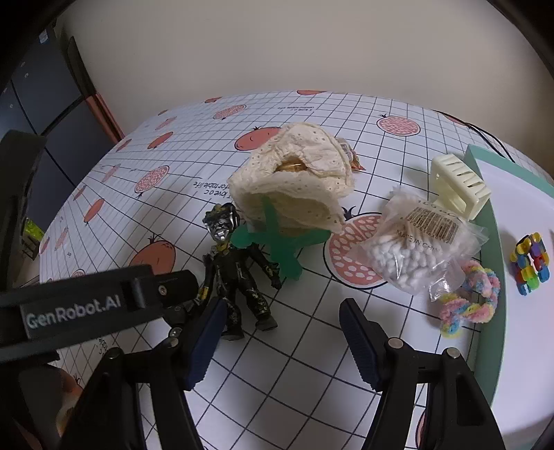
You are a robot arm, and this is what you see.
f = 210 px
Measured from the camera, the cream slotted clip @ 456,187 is 10.9 cm away.
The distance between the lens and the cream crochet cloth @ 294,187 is 12.1 cm.
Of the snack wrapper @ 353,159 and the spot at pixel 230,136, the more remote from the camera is the spot at pixel 230,136.
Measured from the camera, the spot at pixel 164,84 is 56.7 cm away.
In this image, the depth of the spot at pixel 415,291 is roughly 10.5 cm.
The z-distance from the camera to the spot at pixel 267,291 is 14.4 cm.
